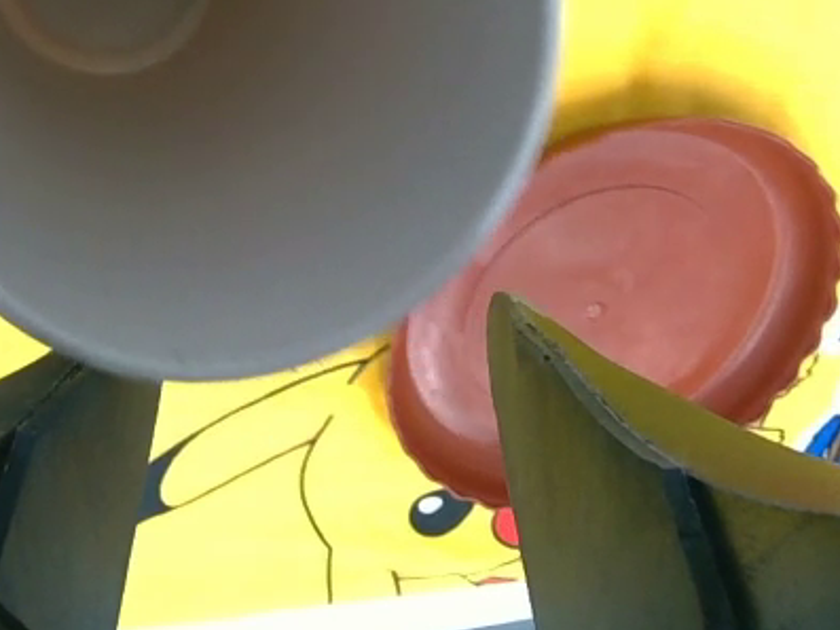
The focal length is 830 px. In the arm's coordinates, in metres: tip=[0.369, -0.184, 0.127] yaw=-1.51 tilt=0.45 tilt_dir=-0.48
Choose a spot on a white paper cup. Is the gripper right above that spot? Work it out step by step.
White paper cup: pixel (212, 13)
Spot straight below the gripper: (239, 104)
Error right in the picture ≈ -0.006 m
Error up in the picture ≈ 0.028 m
Picture right, in the arm's axes = (cos(yaw), sin(yaw)) = (cos(-1.51), sin(-1.51)) = (0.061, -0.998)
Picture up, in the arm's axes = (-sin(yaw), cos(yaw)) = (0.998, 0.061)
Move = error right × picture right + error up × picture up = -0.006 × (0.061, -0.998) + 0.028 × (0.998, 0.061) = (0.028, 0.008) m
Target = tip + move = (0.369, -0.184) + (0.028, 0.008) = (0.397, -0.176) m
Length of the move = √(0.028² + 0.008²) = 0.029 m
Lined up (within 0.02 m)? 0.029 ≥ 0.02, so no
